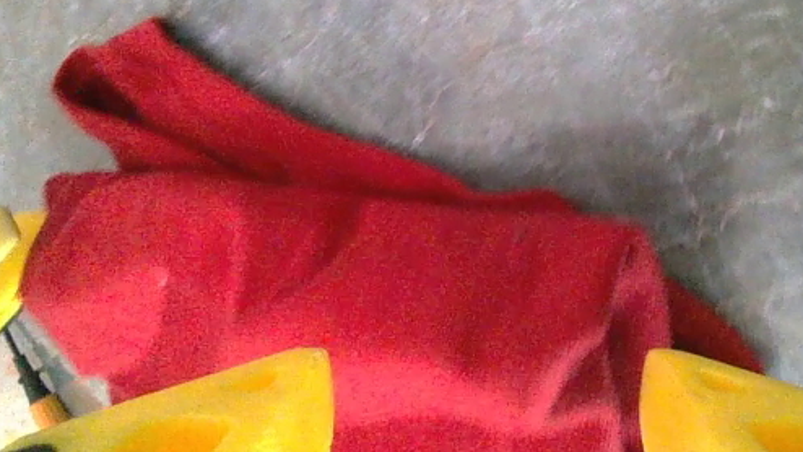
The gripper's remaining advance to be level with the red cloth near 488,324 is 2.3 centimetres.
